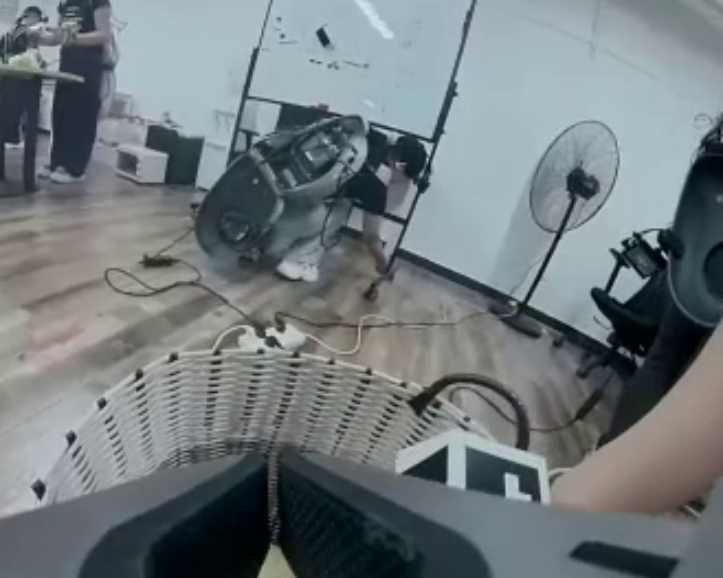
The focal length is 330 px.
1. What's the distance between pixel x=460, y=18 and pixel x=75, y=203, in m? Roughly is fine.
I'd say 2.4 meters.
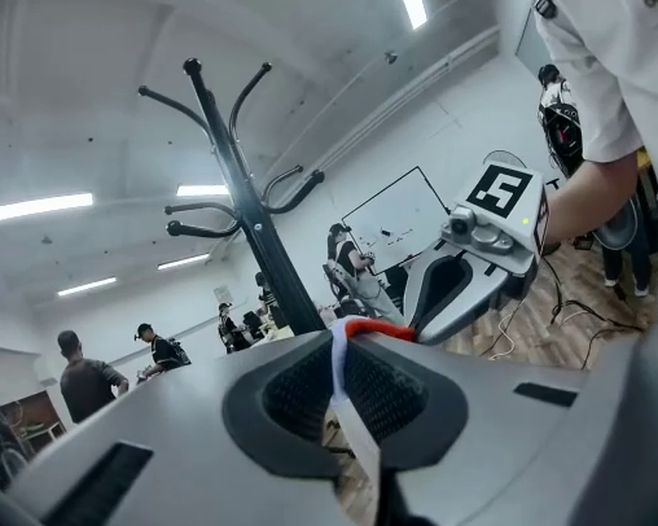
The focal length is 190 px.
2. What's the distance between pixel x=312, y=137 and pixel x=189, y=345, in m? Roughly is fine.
I'd say 5.7 meters.
